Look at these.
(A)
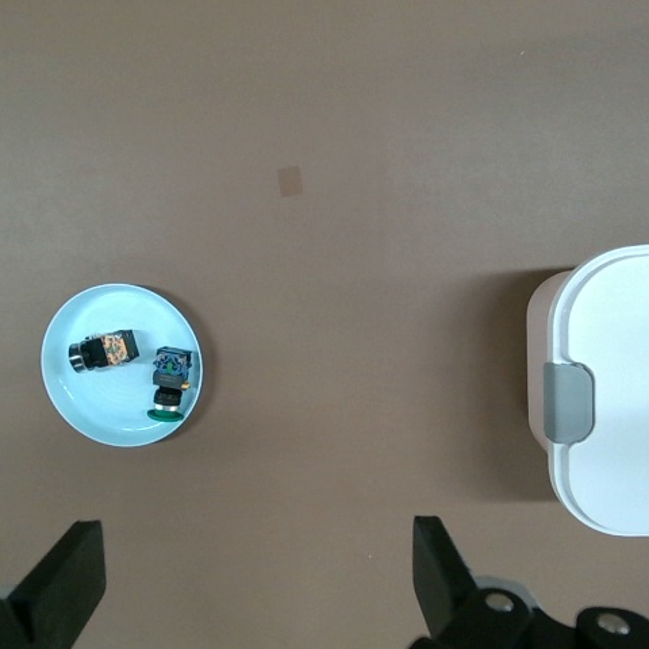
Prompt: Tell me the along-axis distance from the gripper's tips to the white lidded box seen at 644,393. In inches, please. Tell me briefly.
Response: Around 10 in to go.

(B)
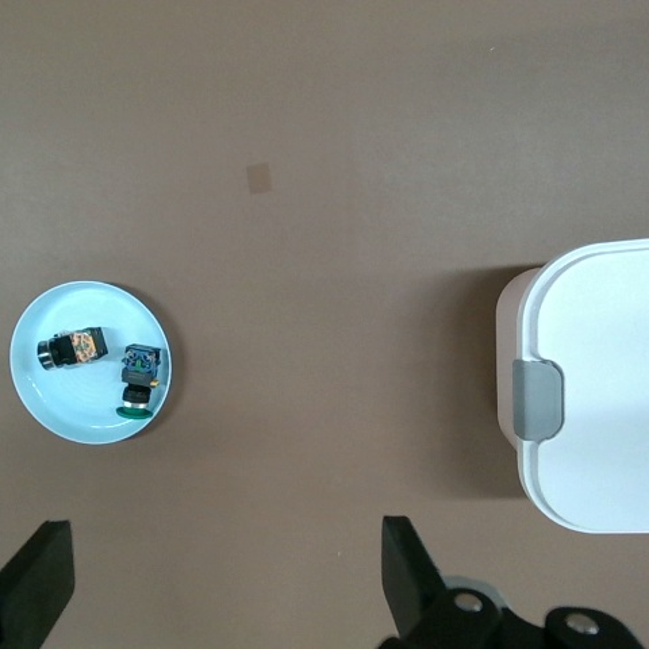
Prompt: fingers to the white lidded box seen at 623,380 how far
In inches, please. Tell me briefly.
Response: About 15 in from the white lidded box seen at 623,380.

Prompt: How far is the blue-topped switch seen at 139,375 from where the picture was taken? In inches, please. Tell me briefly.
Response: About 22 in.

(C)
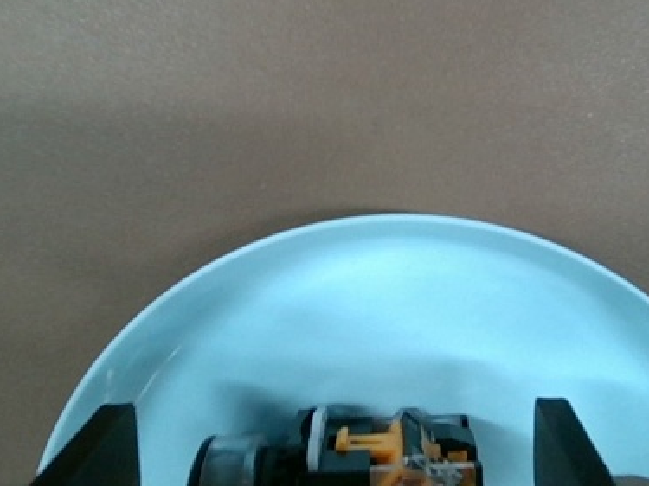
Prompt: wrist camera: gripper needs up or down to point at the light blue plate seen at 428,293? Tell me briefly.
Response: Up, in the image.

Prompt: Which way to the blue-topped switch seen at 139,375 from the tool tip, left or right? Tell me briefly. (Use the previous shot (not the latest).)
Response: Left!

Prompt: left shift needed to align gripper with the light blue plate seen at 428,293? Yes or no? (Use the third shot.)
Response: no

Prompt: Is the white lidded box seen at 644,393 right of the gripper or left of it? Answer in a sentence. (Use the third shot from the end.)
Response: For the white lidded box seen at 644,393, it's right.

